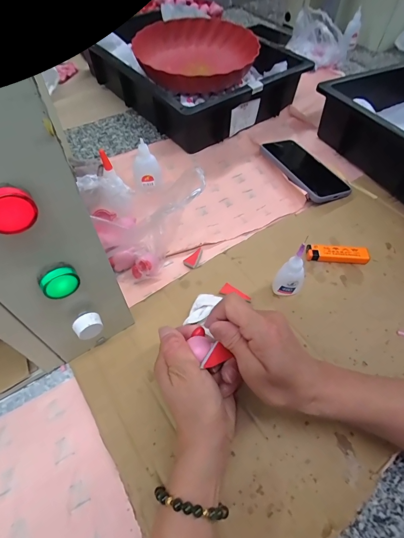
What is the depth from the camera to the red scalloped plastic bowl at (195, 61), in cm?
62.1
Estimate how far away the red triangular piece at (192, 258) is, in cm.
42.0
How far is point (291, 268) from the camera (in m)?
0.350
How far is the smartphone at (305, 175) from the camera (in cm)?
52.2
